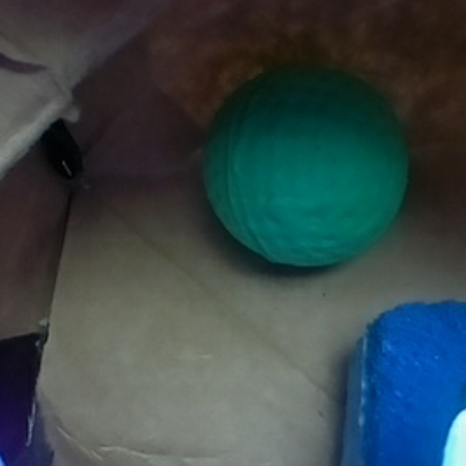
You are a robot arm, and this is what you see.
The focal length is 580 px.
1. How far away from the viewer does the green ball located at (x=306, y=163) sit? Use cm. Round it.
10
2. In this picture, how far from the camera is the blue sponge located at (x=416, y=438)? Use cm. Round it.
8
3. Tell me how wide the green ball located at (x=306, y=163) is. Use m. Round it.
0.04
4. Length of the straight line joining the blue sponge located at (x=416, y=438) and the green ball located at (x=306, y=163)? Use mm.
48
